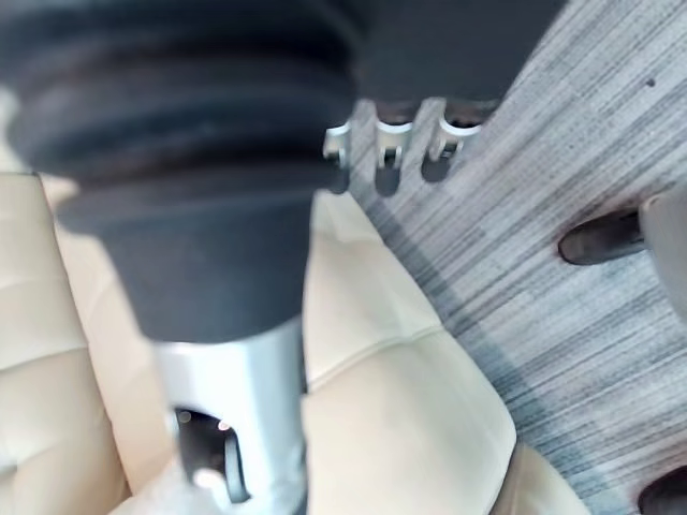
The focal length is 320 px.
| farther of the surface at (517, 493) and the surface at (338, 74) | the surface at (517, 493) |
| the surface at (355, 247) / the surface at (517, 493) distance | 36.7 cm |
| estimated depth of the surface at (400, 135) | 14.8 cm |
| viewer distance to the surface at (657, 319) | 45.9 cm |
